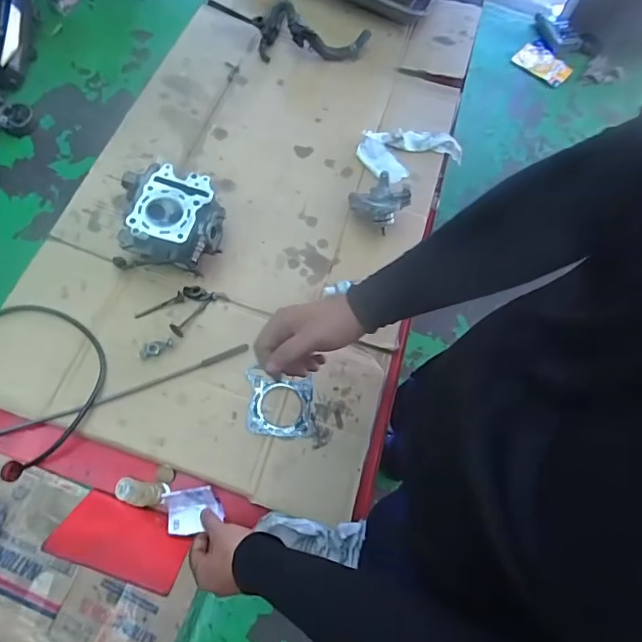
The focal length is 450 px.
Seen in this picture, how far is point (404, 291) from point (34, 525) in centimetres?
119.6

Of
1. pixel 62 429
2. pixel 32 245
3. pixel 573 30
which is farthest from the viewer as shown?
pixel 573 30

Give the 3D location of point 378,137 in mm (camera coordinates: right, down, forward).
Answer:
(109, -354, 880)

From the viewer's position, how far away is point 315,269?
2.561 ft

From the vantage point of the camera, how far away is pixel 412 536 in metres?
0.650

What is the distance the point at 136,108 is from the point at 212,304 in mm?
424

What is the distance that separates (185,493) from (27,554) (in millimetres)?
854

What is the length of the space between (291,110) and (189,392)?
607 millimetres

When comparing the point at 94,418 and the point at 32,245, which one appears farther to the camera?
the point at 32,245

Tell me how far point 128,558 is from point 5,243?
1.319m

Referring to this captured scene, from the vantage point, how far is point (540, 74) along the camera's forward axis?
2.195 meters

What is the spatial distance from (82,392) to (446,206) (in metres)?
1.455

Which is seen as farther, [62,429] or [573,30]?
[573,30]

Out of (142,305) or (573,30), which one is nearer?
(142,305)

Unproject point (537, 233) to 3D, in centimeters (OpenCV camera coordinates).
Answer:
(20.0, -8.2, 44.2)

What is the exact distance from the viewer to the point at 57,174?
1.553 metres

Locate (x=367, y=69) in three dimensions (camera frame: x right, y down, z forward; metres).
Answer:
(0.097, -0.546, 0.984)

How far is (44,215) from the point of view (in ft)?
4.781

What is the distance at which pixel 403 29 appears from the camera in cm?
103.5

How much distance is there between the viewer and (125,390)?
646 millimetres

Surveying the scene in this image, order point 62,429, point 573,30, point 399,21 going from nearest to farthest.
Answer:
point 62,429
point 399,21
point 573,30

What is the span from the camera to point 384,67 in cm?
99.1

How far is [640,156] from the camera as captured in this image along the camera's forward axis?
1.249 feet
